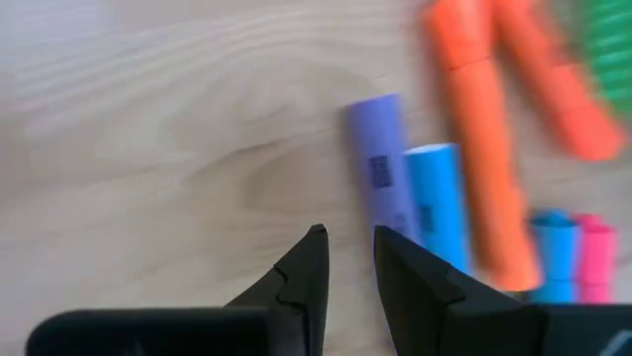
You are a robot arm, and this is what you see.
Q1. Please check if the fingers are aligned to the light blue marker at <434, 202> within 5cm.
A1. Yes.

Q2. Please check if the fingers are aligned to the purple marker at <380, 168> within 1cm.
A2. No.

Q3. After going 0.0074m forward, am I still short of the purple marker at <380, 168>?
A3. Yes.

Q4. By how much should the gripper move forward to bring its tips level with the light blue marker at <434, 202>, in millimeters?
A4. 14mm.

